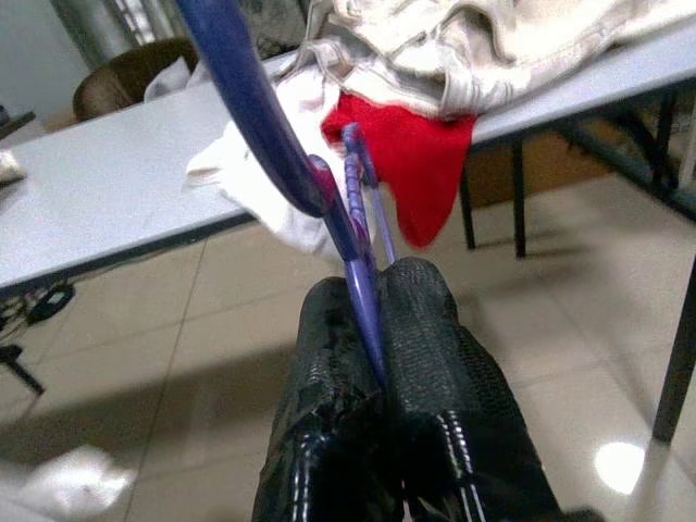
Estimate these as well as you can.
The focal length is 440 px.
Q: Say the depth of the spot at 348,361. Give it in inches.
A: 2.5
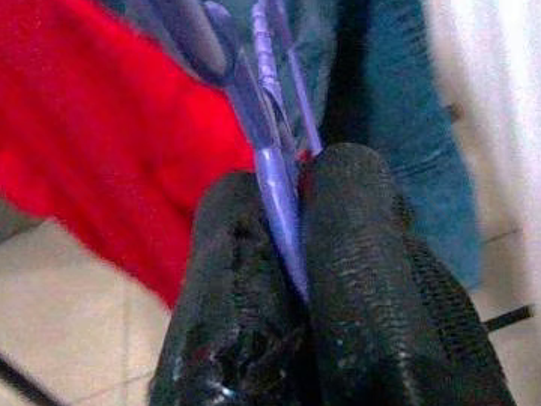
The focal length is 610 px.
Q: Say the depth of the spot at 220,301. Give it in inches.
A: 2.5
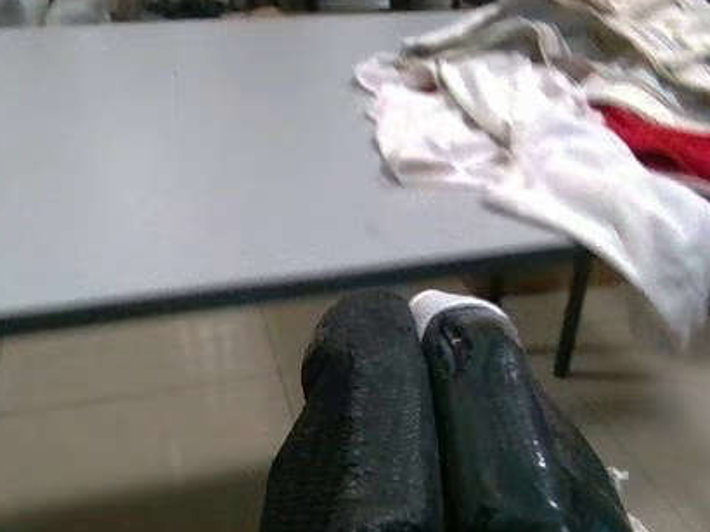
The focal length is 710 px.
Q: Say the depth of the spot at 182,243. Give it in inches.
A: 15.7
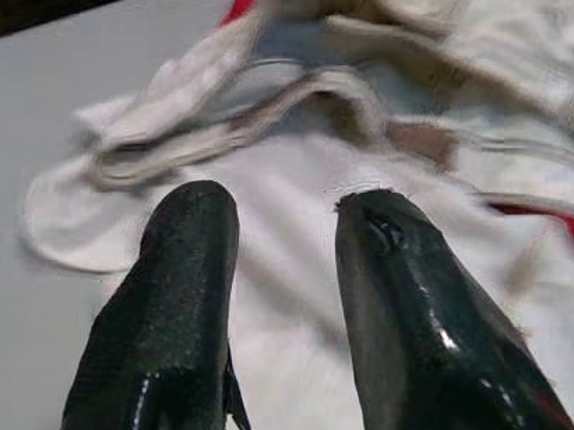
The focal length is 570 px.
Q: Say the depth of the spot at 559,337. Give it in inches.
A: 7.6
